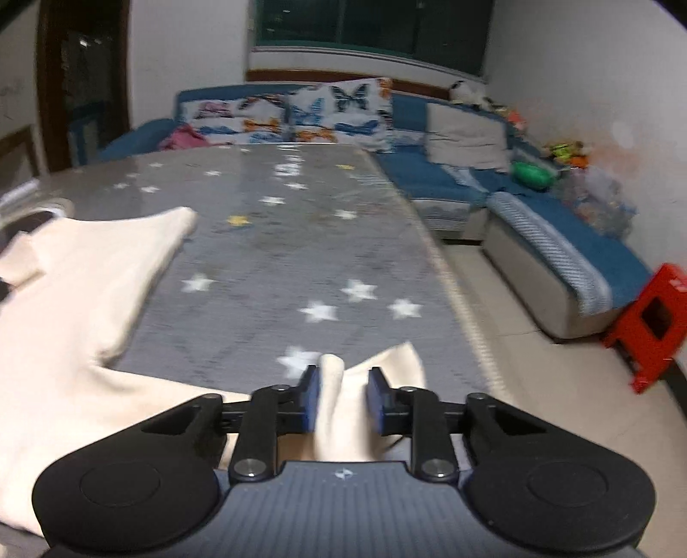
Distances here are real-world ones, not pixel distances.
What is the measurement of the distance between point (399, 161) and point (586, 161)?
4.108 ft

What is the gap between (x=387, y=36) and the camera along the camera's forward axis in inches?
79.90

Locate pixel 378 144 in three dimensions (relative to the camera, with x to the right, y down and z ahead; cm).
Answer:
(20.6, -89.6, 172.0)

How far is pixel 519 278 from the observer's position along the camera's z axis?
131.1 centimetres

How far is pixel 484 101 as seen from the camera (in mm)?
1804

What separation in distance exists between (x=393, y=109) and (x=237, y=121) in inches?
37.26

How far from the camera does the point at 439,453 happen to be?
60mm

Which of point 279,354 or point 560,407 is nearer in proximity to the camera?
point 279,354

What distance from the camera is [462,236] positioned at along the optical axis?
1.590 meters

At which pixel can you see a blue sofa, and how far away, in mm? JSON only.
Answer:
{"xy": [537, 232], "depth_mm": 1173}

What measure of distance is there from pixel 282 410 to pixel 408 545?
0.060m

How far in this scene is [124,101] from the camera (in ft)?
4.681

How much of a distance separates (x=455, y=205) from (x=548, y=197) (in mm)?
649

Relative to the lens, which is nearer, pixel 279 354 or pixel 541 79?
pixel 279 354

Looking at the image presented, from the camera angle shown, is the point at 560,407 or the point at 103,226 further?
the point at 560,407

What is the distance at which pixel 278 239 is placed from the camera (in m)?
0.293

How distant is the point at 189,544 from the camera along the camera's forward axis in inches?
1.29

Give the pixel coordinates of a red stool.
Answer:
(653, 318)

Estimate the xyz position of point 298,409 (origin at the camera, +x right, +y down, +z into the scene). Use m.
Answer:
(-0.013, 0.033, 0.090)
